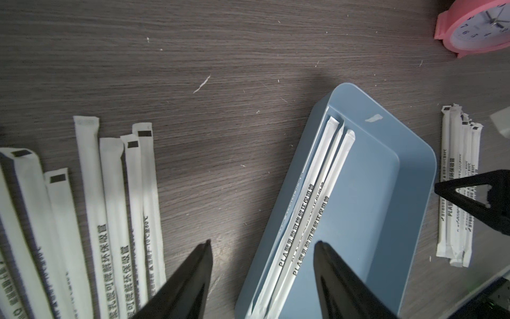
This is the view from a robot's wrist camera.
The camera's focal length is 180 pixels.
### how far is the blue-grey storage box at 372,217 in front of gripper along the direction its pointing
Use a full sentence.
In the pointing direction, the distance still to close between the jaws and the blue-grey storage box at 372,217 is 11.9 cm.

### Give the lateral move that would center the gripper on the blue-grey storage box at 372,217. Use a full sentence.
Centering the tool tip on the blue-grey storage box at 372,217 calls for a sideways translation of 15.6 cm to the right.

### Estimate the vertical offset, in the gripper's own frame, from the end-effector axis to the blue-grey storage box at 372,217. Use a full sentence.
The up/down offset of the blue-grey storage box at 372,217 from the tool axis, in the end effector's frame, is 9.4 cm down.

